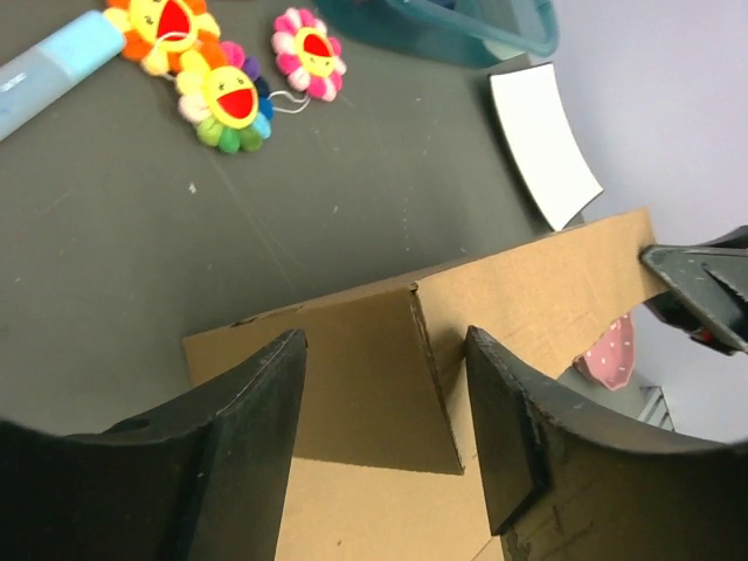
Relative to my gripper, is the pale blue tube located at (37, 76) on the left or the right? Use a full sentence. To line up with the pale blue tube located at (37, 76), the gripper must shift left.
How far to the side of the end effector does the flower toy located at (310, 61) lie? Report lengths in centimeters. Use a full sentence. Measured left/right from the fingertips, the flower toy located at (310, 61) sits 5.9cm left.
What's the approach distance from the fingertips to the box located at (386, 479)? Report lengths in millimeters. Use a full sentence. The forward distance from the fingertips along the approach axis to the box located at (386, 479) is 24mm.
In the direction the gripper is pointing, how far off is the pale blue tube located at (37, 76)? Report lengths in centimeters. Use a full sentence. The forward offset of the pale blue tube located at (37, 76) from the gripper's fingertips along the gripper's pointing direction is 14.4cm.
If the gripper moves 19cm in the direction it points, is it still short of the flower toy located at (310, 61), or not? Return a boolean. true
